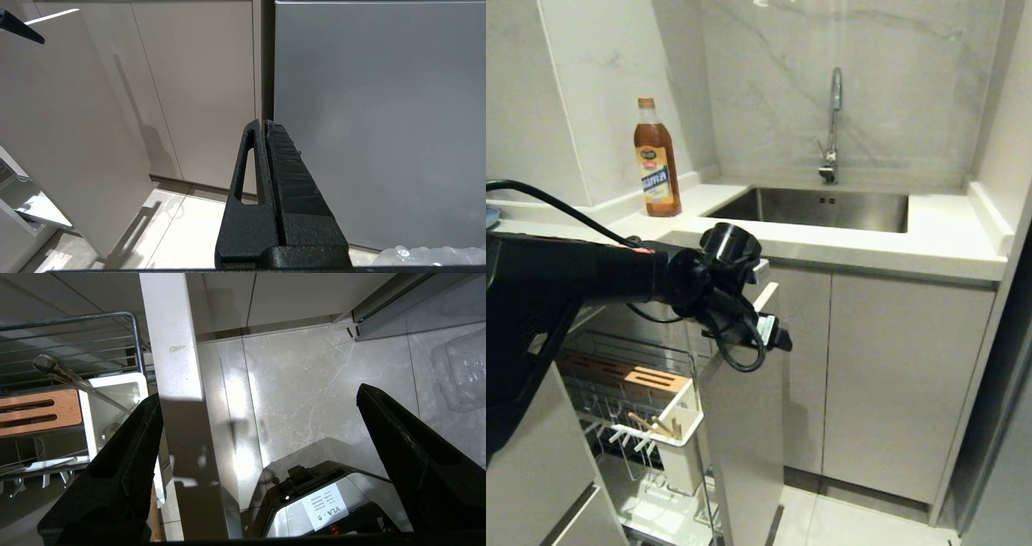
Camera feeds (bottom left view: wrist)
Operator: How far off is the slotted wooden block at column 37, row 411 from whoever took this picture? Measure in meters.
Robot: 0.309m
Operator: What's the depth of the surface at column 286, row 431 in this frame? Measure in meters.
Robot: 0.892m
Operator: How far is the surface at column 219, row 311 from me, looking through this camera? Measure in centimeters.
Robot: 61.2cm
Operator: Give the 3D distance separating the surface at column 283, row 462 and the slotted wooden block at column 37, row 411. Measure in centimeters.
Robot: 73.6cm
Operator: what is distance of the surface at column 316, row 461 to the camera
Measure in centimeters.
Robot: 90.1cm
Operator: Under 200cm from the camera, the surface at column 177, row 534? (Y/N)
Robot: Y
